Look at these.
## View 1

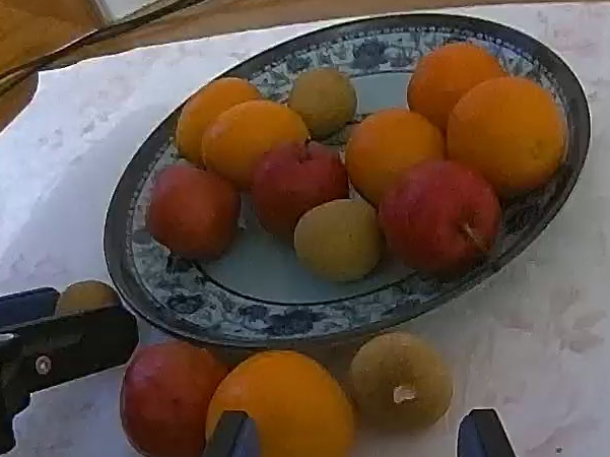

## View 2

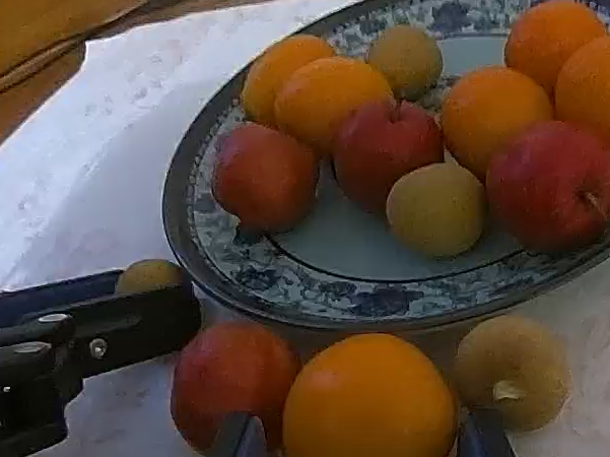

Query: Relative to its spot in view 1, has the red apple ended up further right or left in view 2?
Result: left
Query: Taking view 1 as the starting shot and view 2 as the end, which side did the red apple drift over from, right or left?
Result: right
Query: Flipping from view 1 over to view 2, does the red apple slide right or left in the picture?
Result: left
